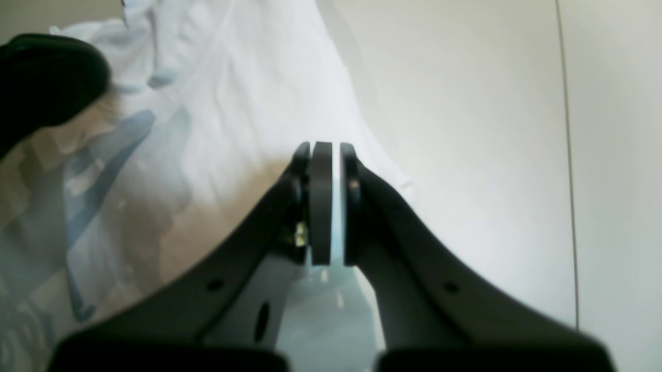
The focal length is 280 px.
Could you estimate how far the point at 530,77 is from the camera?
22.7cm

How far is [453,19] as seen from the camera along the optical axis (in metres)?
0.237

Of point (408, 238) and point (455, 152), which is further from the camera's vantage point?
point (455, 152)

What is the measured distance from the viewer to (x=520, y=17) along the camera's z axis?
0.235m

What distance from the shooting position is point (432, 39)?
0.235m

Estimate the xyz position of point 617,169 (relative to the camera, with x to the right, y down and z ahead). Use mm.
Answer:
(220, -13, 214)

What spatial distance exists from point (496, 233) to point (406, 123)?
10.8 centimetres

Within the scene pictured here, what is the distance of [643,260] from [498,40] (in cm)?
20.0

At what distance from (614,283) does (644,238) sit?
0.042 meters

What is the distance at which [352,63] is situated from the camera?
0.231 m

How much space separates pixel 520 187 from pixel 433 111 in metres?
0.089

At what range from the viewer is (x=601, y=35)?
23.0 cm

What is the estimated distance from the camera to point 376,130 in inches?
8.79

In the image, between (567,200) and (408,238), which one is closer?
(408,238)

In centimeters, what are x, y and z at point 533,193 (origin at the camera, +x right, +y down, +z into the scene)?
(15.5, 0.5, 21.6)

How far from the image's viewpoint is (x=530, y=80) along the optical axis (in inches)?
8.92
